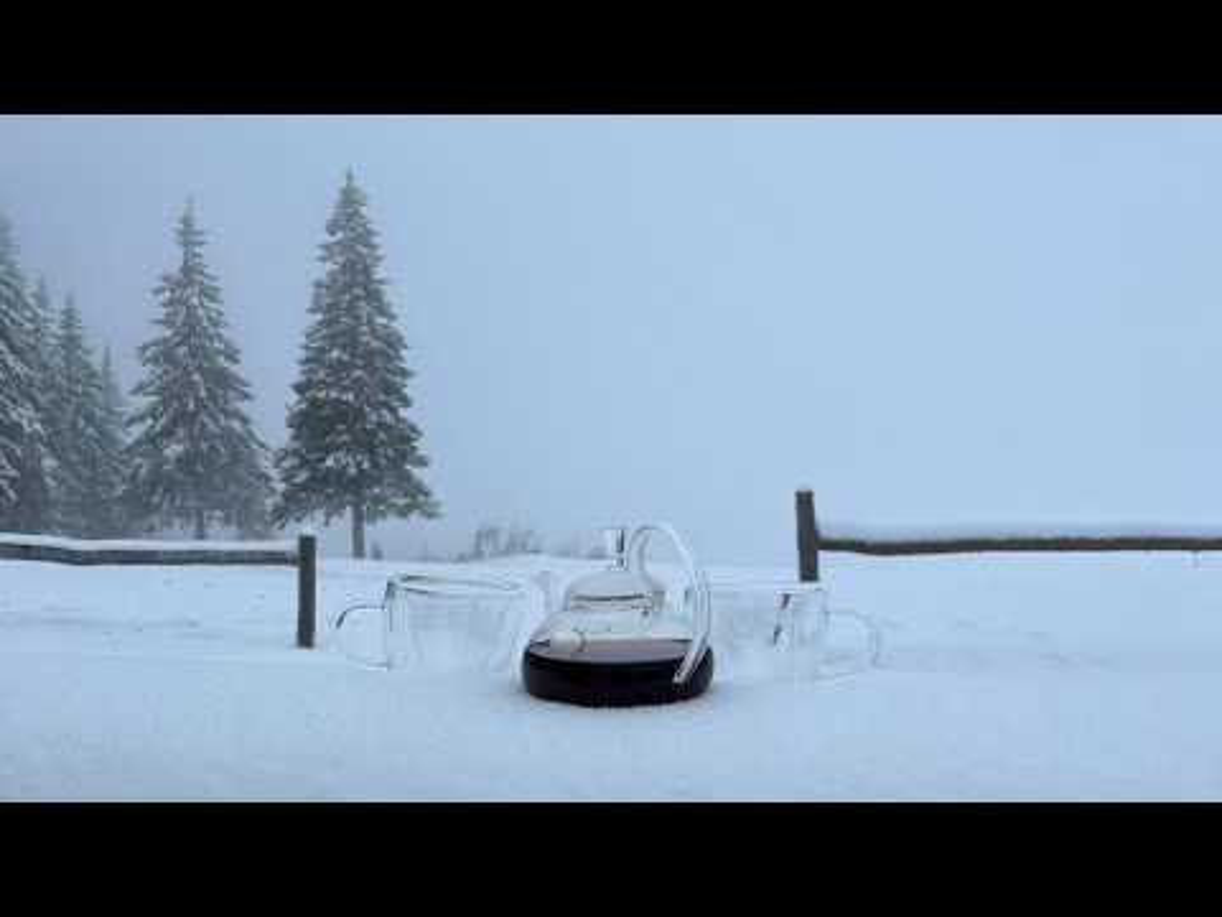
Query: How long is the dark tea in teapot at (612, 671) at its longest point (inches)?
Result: 5.0 inches
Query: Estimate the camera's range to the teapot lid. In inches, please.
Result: 36.9 inches
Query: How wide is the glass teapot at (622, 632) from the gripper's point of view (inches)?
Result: 5.6 inches
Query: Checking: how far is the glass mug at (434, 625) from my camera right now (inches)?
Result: 38.1 inches
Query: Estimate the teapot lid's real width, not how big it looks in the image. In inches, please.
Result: 2.4 inches
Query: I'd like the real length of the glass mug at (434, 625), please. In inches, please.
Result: 5.3 inches
